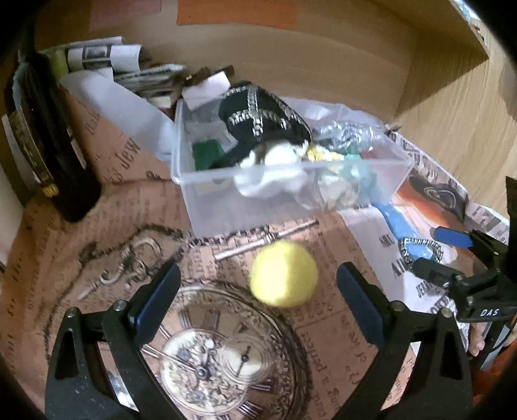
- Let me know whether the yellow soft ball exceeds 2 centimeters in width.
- Yes.
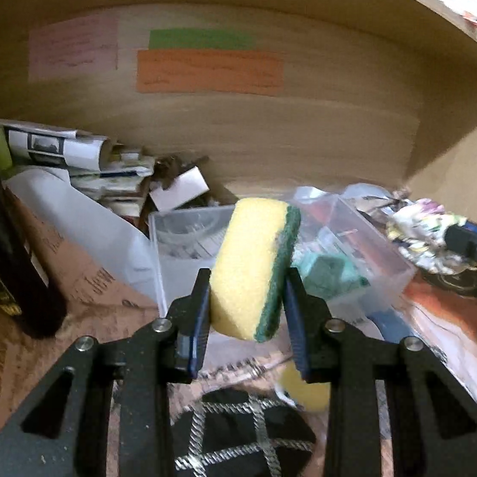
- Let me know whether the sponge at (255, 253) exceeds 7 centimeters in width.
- No.
